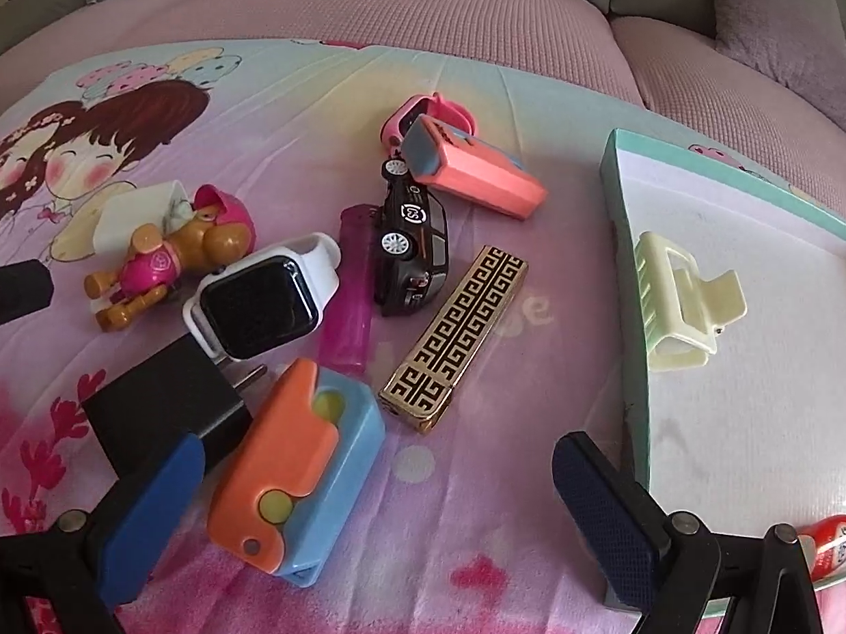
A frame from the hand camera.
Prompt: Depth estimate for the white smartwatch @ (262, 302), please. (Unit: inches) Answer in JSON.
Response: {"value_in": 5.4}

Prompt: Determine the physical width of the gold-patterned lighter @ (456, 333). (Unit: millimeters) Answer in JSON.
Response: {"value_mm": 20}

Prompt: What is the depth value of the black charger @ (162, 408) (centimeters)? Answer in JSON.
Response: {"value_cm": 12.2}

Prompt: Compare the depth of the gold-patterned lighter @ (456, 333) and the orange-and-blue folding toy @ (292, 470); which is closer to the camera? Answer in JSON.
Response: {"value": "orange-and-blue folding toy"}

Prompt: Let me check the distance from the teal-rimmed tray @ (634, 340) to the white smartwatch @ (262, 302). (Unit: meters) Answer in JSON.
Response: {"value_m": 0.136}

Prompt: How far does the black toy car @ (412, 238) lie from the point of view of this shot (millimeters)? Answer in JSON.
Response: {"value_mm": 155}

